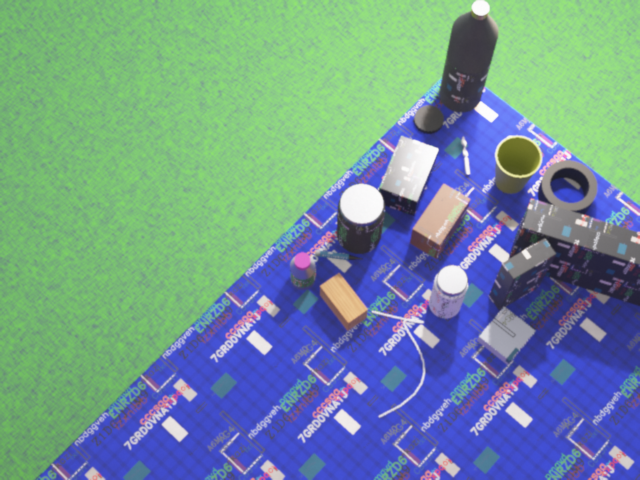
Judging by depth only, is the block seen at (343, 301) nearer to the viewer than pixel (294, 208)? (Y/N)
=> Y
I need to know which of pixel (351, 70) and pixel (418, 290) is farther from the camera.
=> pixel (351, 70)
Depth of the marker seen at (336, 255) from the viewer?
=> 7.2 ft
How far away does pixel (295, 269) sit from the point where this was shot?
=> 6.9 ft
